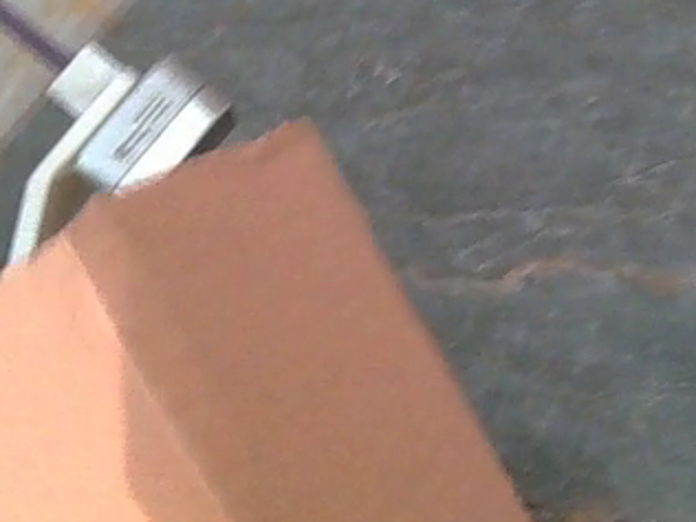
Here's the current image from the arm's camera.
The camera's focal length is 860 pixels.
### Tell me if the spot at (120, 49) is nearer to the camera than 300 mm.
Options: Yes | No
No

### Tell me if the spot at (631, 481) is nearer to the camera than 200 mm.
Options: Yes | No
No

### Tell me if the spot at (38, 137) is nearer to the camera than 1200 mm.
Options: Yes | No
Yes

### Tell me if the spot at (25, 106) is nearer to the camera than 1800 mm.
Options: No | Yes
Yes

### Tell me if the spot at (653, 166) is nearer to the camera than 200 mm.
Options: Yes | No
No

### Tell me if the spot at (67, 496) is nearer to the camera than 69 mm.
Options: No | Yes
No

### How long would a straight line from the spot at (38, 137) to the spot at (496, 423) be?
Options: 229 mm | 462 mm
462 mm

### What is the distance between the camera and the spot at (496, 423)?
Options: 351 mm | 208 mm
351 mm

